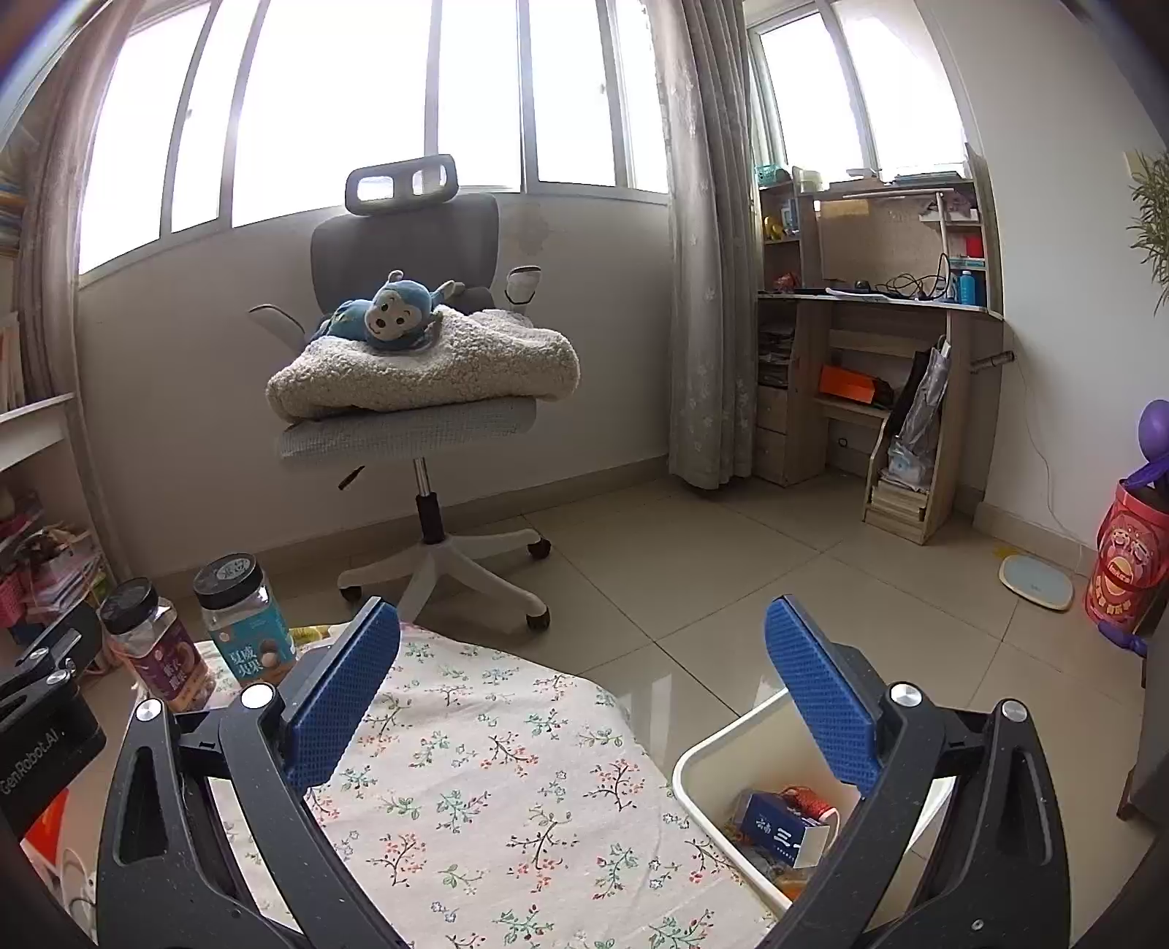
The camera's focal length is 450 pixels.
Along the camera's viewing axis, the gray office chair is 101.3 centimeters out.
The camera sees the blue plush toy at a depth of 68.2 centimeters.
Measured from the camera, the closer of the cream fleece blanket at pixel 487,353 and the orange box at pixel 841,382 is the cream fleece blanket.
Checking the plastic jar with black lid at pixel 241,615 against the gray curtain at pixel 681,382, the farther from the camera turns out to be the gray curtain.
